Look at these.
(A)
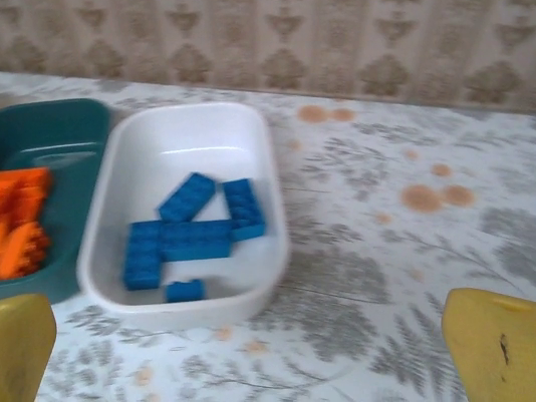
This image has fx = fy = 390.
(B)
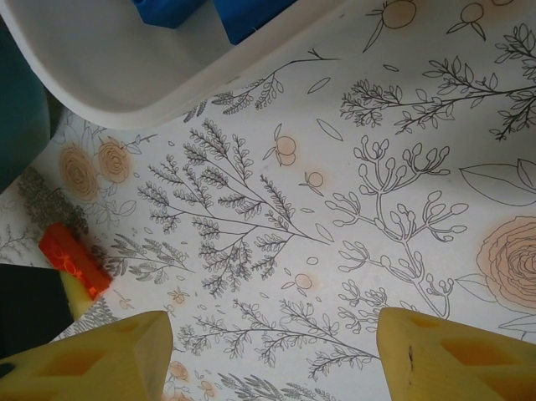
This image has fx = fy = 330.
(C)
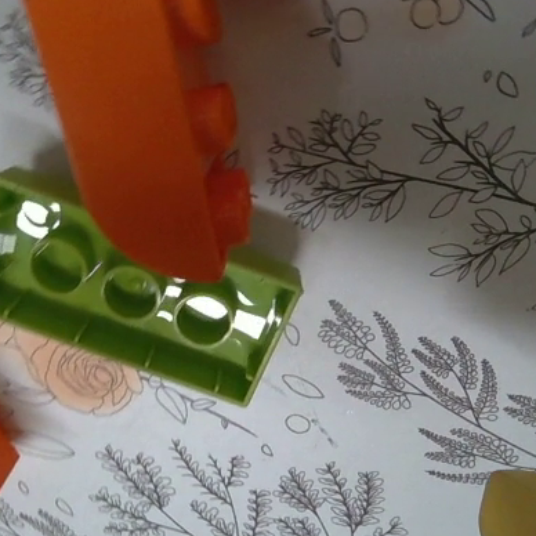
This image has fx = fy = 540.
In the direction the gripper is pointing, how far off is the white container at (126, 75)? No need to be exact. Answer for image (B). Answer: 62 mm.
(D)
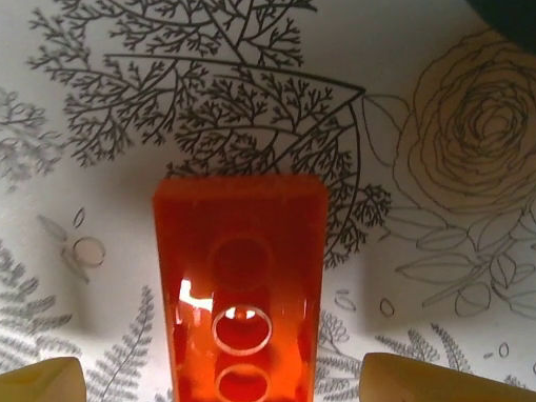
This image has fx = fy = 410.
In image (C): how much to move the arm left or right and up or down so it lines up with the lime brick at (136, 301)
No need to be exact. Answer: 16 mm left / 22 mm up.
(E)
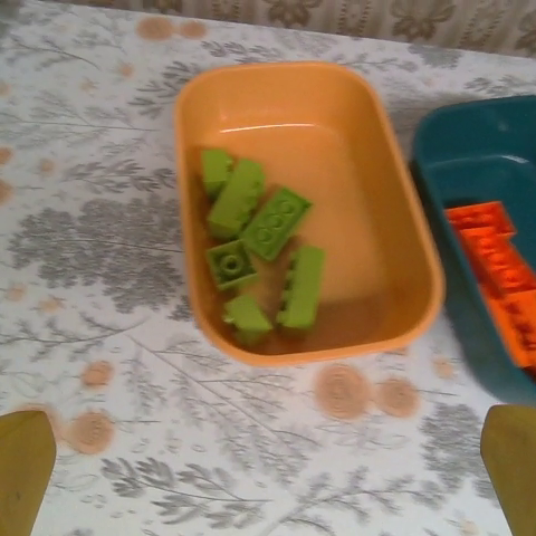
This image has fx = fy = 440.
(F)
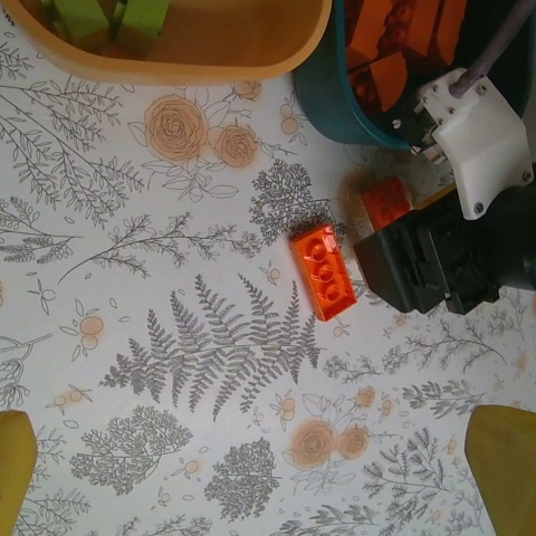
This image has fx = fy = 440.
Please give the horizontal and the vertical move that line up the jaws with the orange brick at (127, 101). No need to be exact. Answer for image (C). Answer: 12 mm left / 64 mm up.
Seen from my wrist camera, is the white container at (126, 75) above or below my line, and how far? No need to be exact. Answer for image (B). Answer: 63 mm up.
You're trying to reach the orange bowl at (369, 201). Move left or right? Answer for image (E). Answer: Right.
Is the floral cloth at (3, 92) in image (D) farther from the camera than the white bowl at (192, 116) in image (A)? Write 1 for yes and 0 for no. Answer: 0
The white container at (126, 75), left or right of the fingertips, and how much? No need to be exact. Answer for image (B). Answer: 55 mm left.
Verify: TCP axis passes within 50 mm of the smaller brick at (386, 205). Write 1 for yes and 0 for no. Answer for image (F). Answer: 0
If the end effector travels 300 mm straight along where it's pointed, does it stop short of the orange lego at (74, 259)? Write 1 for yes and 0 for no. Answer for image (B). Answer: 0
